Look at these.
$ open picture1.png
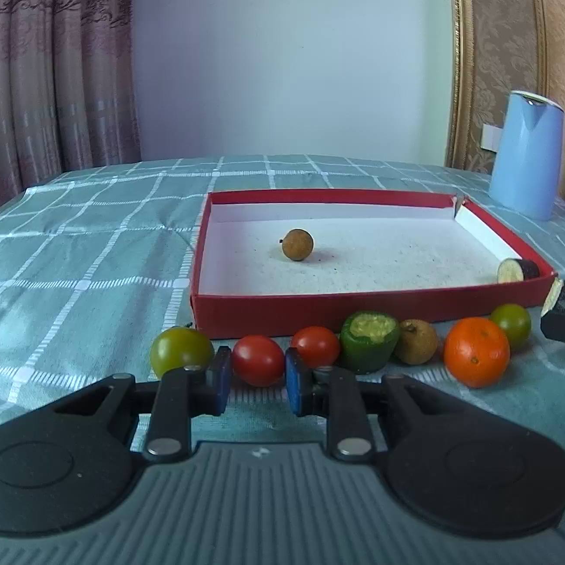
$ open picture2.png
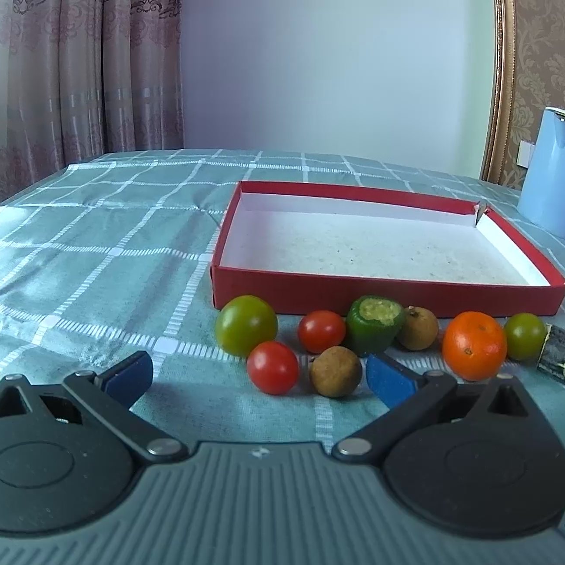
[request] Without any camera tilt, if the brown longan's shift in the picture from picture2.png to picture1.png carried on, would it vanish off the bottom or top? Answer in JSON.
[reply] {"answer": "top"}
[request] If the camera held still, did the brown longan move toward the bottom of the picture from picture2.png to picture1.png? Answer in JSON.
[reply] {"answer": "no"}
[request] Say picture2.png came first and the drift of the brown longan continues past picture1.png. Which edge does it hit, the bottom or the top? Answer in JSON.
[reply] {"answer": "the top"}
